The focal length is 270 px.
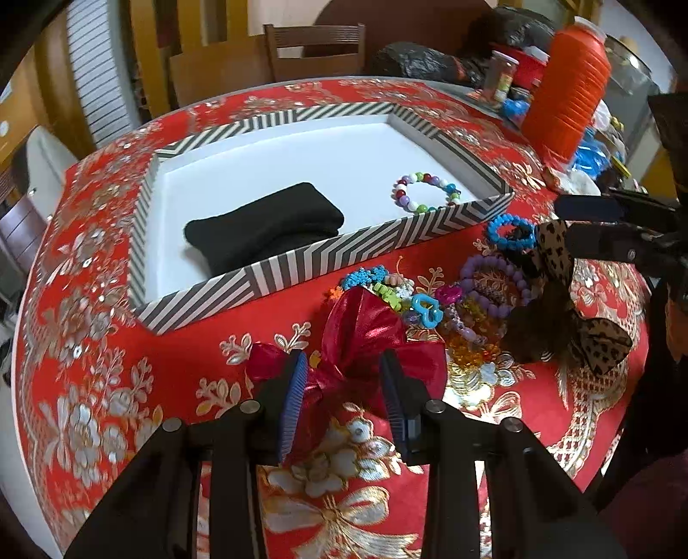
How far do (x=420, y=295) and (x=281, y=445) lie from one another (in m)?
0.12

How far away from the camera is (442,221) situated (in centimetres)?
19.0

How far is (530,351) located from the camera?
14.7 cm

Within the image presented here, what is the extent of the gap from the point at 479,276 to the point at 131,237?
0.898ft

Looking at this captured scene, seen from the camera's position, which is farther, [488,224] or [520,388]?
[488,224]

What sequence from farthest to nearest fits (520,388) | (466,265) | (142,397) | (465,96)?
1. (465,96)
2. (466,265)
3. (520,388)
4. (142,397)

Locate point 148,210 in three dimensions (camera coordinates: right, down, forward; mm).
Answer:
(-179, -71, 184)

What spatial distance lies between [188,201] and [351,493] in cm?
27.5

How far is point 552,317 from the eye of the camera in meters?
0.15

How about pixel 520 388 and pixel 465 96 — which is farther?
pixel 465 96

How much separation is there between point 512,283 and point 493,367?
3.25 inches

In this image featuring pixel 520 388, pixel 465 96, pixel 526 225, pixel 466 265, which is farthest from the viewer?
pixel 465 96

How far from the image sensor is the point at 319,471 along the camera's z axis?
0.12 meters

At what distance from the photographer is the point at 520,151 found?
1.169 ft

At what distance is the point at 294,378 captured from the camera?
0.10 m

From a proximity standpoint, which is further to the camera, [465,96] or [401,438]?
[465,96]

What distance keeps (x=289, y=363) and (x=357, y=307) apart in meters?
0.05

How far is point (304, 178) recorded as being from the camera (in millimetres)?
241

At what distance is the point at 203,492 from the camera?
0.331 ft

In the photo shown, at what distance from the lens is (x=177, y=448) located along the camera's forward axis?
54mm

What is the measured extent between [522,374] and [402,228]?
137 mm

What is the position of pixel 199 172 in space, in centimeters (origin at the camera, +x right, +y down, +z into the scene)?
(-16.4, -13.2, 24.5)

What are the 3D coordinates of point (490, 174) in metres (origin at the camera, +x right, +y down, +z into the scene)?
(0.153, -0.120, 0.228)
